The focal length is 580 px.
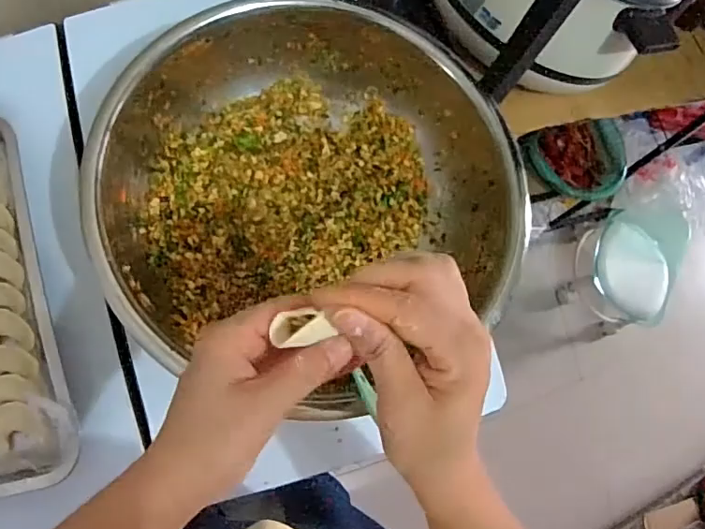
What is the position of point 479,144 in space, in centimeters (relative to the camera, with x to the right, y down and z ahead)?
(11.6, -10.7, 50.1)

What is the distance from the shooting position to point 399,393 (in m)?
0.27

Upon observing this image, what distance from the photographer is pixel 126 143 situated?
17.09 inches

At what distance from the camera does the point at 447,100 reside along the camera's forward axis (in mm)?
508

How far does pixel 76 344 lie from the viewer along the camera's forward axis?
472mm

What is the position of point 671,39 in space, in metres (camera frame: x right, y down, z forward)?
(0.342, -0.229, 0.500)

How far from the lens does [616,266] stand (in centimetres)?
135.8

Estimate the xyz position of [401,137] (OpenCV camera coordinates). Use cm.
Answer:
(4.9, -12.2, 54.8)

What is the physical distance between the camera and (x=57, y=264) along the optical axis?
0.48m

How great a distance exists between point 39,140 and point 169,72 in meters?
0.17

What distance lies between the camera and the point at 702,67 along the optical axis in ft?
2.45

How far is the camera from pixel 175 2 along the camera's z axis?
0.57m

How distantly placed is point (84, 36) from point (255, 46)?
0.20 meters

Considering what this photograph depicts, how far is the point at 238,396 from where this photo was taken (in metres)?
0.27

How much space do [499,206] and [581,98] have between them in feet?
0.91
